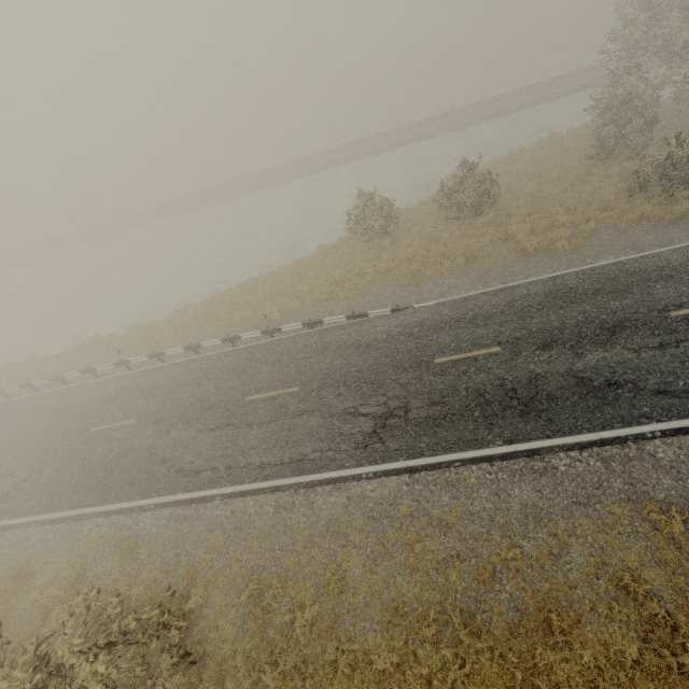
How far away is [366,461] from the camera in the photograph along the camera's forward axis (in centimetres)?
1030

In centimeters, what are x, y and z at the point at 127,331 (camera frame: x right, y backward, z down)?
(-1340, -2128, -83)

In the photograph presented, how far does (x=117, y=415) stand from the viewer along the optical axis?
1521cm

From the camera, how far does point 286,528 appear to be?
9680 millimetres

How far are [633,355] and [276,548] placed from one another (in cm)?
1171

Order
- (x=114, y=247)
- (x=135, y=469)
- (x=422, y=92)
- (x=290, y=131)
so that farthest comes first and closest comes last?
1. (x=290, y=131)
2. (x=422, y=92)
3. (x=114, y=247)
4. (x=135, y=469)

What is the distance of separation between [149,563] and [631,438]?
44.9ft

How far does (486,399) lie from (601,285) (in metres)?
6.79

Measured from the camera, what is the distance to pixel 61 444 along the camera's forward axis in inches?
584

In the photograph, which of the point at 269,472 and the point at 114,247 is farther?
the point at 114,247

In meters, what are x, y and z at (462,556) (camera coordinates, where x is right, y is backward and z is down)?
(2.67, -7.81, 4.79)

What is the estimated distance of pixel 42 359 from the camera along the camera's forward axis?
71.5ft

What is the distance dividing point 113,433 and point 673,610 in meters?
17.7

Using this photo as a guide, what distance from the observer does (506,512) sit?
8422 millimetres

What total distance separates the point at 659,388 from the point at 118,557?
16352 millimetres

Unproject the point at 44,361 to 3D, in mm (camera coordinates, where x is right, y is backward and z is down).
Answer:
(-19011, -21844, 1058)

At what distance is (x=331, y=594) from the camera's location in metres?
8.21

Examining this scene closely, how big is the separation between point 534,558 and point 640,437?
4236 millimetres

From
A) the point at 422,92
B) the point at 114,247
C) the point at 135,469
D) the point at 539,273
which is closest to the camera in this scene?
the point at 135,469

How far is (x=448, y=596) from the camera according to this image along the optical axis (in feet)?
24.8

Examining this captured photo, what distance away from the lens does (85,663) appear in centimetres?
641

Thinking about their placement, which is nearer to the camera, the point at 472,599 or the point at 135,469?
the point at 472,599

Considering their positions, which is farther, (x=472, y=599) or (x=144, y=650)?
(x=144, y=650)
